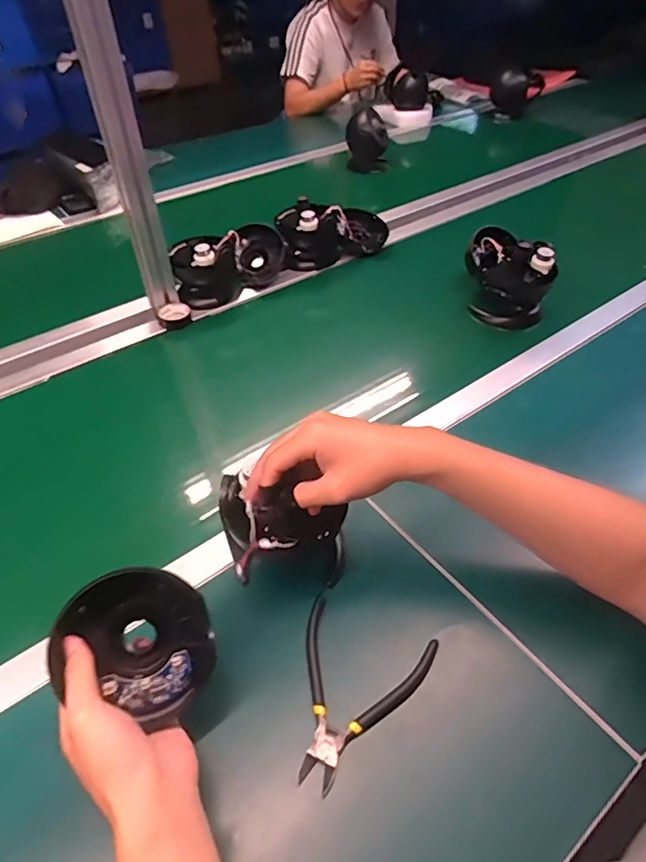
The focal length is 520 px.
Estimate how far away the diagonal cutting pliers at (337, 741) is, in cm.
44.3
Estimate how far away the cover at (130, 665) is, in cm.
39.7
